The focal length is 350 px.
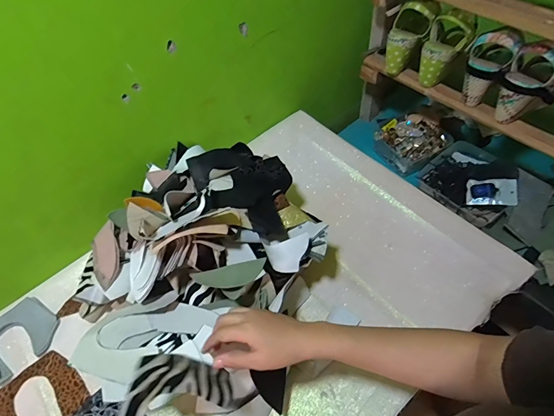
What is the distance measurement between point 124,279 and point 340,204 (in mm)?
434

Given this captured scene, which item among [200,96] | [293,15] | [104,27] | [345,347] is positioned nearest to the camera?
[345,347]

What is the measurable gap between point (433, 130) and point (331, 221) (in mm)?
418

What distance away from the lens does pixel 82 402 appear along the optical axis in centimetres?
56.6

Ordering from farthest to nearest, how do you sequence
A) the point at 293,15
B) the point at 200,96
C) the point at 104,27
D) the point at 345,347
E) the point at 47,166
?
the point at 293,15 → the point at 200,96 → the point at 47,166 → the point at 104,27 → the point at 345,347

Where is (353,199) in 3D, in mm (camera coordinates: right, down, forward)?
(160, -18, 734)

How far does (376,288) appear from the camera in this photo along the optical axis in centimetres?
64.5

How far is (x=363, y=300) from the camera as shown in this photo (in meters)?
0.636

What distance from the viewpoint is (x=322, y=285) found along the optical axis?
65.4 cm

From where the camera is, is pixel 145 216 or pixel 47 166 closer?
pixel 145 216

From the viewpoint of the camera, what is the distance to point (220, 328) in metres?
0.428

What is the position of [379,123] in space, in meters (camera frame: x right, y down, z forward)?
(0.308, -0.255, 1.064)

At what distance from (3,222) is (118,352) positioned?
0.316 metres

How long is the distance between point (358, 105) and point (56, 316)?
90.6cm

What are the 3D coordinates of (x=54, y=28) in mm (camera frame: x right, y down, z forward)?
(-292, -236, 464)

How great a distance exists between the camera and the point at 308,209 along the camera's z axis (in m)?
0.757

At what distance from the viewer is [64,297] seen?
686mm

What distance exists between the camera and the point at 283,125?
2.824 feet

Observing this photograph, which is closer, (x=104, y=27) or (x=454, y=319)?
(x=104, y=27)

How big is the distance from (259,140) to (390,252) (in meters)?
0.395

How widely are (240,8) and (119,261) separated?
50.6cm

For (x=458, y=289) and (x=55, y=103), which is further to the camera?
(x=458, y=289)

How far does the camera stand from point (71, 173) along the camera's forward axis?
620 mm
